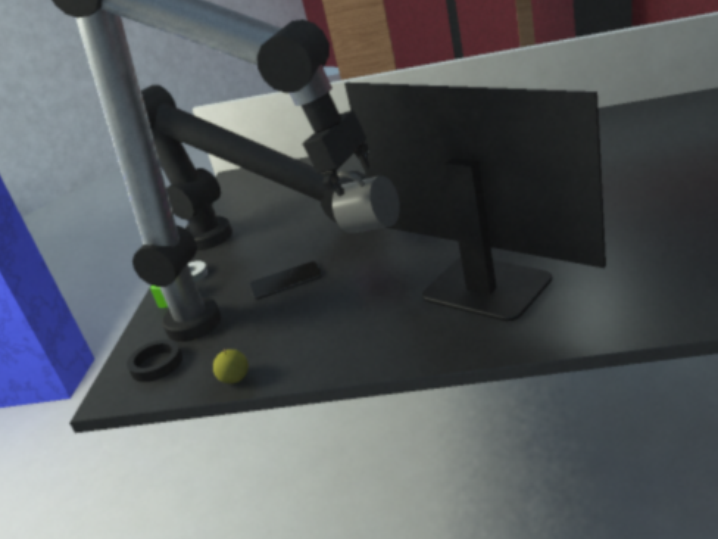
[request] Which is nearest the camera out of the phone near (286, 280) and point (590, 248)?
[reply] Pretty sure it's point (590, 248).
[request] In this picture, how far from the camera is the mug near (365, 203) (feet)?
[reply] Depth: 4.0ft.
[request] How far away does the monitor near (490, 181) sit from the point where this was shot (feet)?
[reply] I'd say 4.2ft.
